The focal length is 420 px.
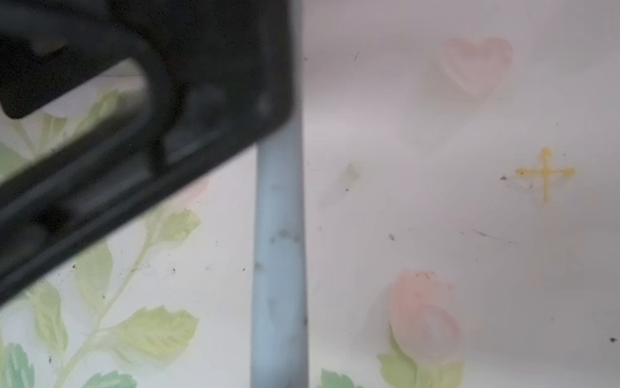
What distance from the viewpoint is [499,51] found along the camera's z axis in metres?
0.244

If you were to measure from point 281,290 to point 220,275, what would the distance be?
0.164 meters

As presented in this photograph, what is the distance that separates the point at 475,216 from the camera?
0.223 m

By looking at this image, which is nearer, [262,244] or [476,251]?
[262,244]

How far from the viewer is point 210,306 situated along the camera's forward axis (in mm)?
229

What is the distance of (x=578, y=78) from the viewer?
23.5 centimetres

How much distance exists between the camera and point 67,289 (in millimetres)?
243

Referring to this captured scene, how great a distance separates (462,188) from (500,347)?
0.249ft

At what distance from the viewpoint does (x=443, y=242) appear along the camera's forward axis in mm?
222

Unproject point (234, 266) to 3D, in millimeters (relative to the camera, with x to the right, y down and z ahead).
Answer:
(-44, 39, 232)

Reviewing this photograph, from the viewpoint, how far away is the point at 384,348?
21.2cm

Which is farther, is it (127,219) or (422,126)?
(422,126)

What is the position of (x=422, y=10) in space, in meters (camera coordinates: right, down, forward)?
(0.064, -0.098, 0.256)

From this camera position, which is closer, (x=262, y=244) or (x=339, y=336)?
(x=262, y=244)

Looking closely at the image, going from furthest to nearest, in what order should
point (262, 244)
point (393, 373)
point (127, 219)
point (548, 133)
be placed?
1. point (548, 133)
2. point (393, 373)
3. point (262, 244)
4. point (127, 219)

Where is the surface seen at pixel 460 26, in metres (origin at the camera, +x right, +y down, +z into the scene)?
(0.084, -0.087, 0.251)

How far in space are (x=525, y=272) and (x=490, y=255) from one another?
1.7 cm

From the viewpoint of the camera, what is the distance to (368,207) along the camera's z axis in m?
0.231

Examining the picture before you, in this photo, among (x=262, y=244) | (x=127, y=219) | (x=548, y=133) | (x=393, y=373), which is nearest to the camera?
(x=127, y=219)

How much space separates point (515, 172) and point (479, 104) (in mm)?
39

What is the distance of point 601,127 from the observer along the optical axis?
0.744 feet

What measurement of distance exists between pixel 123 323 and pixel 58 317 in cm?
4.5
